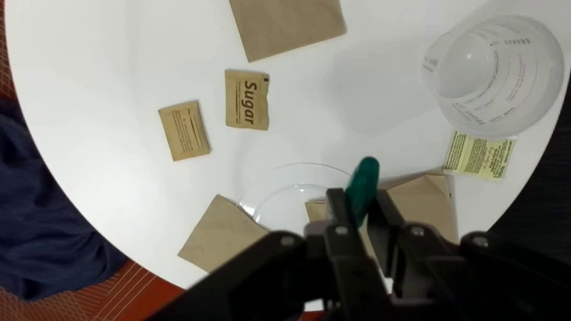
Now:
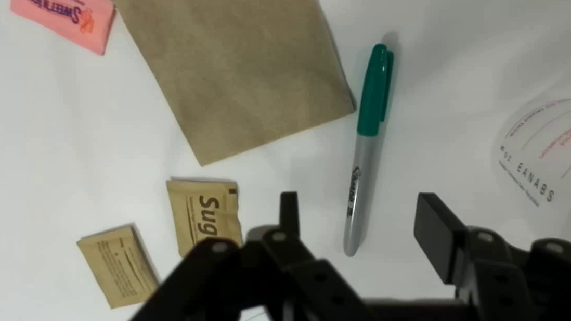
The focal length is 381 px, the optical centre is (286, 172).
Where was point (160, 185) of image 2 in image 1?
[220, 73]
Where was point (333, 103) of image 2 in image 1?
[333, 26]
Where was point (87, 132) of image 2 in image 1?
[179, 34]
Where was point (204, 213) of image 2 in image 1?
[246, 92]
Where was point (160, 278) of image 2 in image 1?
[209, 140]
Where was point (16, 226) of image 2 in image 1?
[118, 96]
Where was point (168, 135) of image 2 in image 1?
[230, 39]
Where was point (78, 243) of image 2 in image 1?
[159, 111]
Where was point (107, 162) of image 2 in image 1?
[188, 55]
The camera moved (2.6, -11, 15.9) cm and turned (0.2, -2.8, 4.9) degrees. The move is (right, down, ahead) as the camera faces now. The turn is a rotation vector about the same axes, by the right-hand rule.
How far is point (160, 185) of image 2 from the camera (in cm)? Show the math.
In image 1: (220, 73)
Lens distortion: small
Corrected for the turn = (220, 73) rotated by (-0.2, 2.8, -4.9) degrees = (231, 80)
Shift in y = 80 - 185 = -105 px
Pixels from centre = 80 - 172 = -92 px
Depth = (focal length · move down - pixels from centre · move ahead) / shift = (381 · (-11) - (-92) · 15.9) / (-105) = (-4191 - (-1462.8)) / (-105) = -2728.2 / (-105) = 26.0 cm
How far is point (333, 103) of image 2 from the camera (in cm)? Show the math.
In image 1: (333, 26)
Lens distortion: small
Corrected for the turn = (333, 26) rotated by (-0.2, 2.8, -4.9) degrees = (339, 22)
Shift in y = 22 - 103 = -81 px
Pixels from centre = 22 - 172 = -150 px
Depth = (focal length · move down - pixels from centre · move ahead) / shift = (381 · (-11) - (-150) · 15.9) / (-81) = (-4191 - (-2385)) / (-81) = -1806 / (-81) = 22.3 cm
